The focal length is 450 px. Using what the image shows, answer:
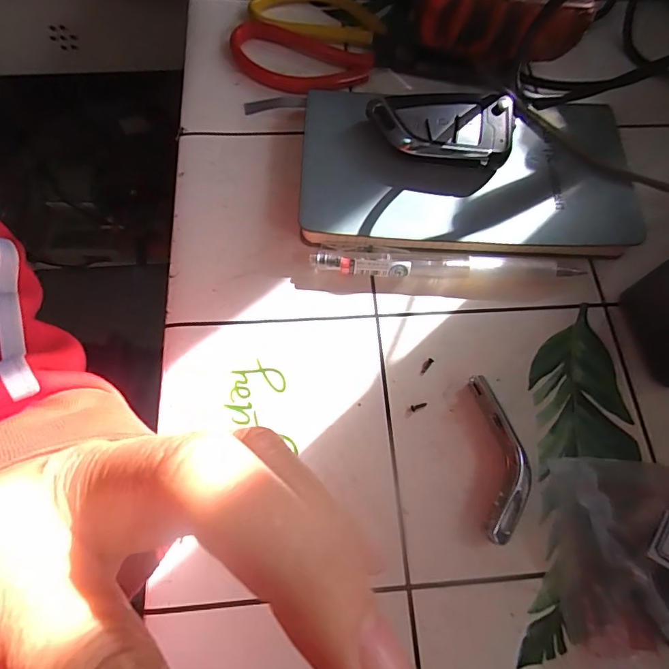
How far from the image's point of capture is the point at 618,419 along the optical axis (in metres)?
0.21

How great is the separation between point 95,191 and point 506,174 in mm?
883

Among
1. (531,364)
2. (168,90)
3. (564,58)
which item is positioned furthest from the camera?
(168,90)

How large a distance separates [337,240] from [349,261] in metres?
0.02

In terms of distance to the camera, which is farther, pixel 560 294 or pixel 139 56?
pixel 139 56

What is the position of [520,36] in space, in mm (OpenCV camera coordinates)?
(108, -172, 259)

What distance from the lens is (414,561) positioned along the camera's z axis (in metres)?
0.18

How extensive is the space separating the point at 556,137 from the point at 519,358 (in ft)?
0.43

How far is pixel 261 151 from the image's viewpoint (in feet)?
0.85

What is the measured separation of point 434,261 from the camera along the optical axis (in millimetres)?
230

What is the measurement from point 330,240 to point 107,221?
831 mm

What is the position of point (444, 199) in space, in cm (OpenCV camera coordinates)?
(5.8, -7.1, 23.6)

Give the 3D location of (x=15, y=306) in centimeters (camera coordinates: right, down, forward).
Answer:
(-12.3, -1.1, 17.3)

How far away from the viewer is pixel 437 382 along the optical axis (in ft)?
0.70

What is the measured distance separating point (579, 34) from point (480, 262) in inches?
6.45

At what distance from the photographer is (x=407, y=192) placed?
9.31 inches

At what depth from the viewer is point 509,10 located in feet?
0.82

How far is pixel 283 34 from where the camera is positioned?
0.944 ft

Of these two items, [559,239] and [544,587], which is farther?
[559,239]

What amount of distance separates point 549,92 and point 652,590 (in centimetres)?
25.4

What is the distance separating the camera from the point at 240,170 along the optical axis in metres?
0.25

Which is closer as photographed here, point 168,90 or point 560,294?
point 560,294

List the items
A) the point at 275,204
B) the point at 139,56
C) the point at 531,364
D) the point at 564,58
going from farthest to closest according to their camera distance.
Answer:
1. the point at 139,56
2. the point at 564,58
3. the point at 275,204
4. the point at 531,364
